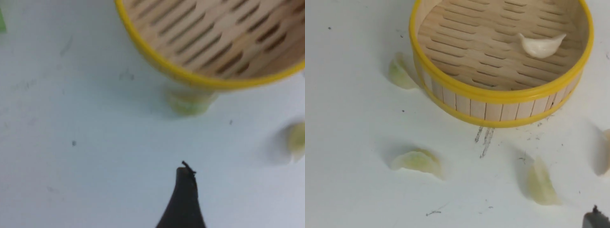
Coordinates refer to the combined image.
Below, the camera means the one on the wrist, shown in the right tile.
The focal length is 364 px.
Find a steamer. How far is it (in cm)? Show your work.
Position in the image: (499, 96)
Opposite edges: (414, 64), (585, 64)
Size in pixels = 585 - 414 = 171 px
Physical size ≈ 19.9 cm
Distance = focal length × physical size / size in pixels = 364 × 19.9 / 171 = 42.4 cm
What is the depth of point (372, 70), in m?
0.489
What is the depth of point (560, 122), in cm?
45.3
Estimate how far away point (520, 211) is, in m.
0.401
